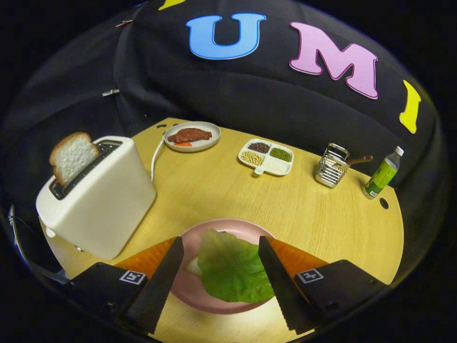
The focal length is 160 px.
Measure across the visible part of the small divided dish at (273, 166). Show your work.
True size ≈ 16.5 cm
Edge pixels: (240, 150), (291, 167)
Apparent size = √((291 - 240)² + (167 - 150)²) = 54 px
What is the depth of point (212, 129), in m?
0.59
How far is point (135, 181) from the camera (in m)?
0.25
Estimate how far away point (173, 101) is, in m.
0.68
